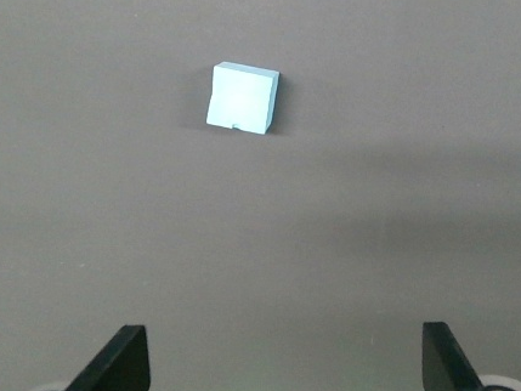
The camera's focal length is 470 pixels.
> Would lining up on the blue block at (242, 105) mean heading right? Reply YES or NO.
NO
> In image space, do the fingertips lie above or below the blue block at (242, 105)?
below
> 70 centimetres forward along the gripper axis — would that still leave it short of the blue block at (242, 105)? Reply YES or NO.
NO
